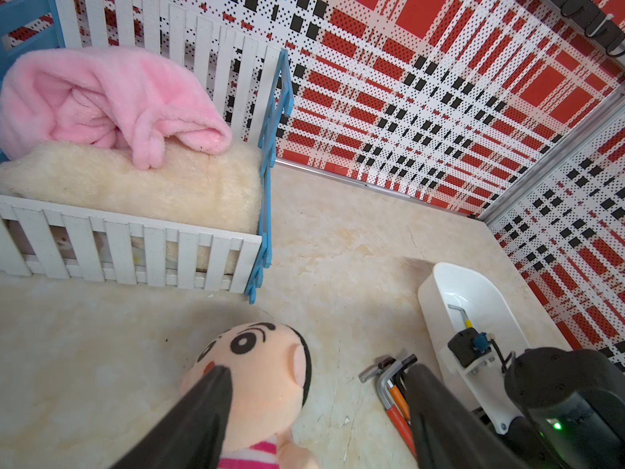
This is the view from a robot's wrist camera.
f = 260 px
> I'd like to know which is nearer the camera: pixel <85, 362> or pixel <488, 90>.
pixel <85, 362>
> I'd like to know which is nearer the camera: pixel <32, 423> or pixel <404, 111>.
pixel <32, 423>
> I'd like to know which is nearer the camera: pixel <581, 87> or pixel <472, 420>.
pixel <472, 420>
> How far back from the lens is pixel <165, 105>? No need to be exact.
0.28 m
